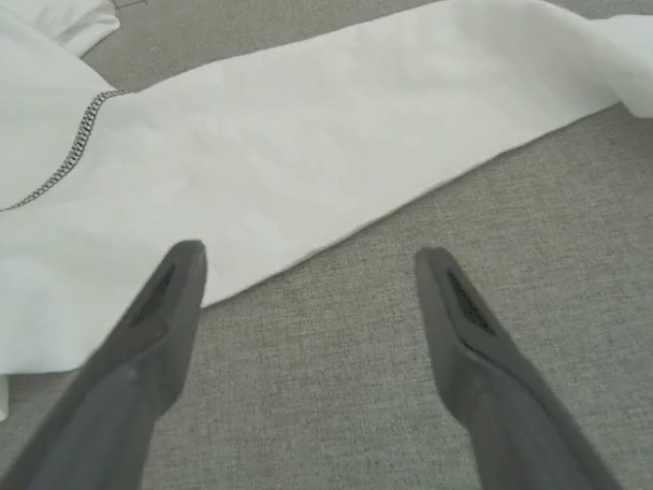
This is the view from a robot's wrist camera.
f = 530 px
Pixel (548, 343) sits 6.8in from the camera.
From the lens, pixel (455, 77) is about 8.9in away.
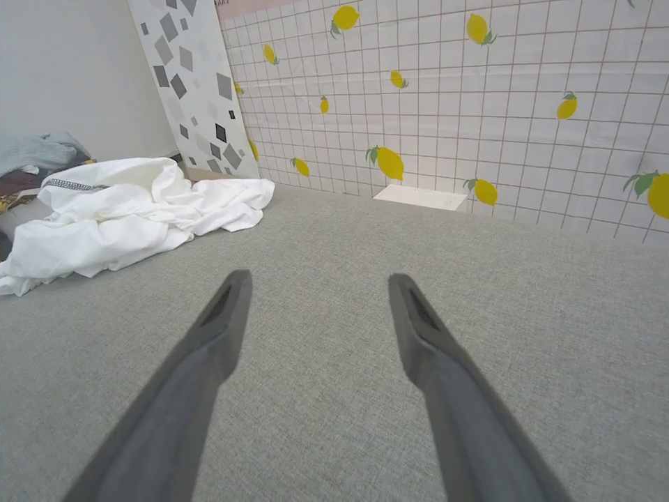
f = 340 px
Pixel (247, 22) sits 39.0in from the camera.
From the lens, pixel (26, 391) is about 9.6in away.
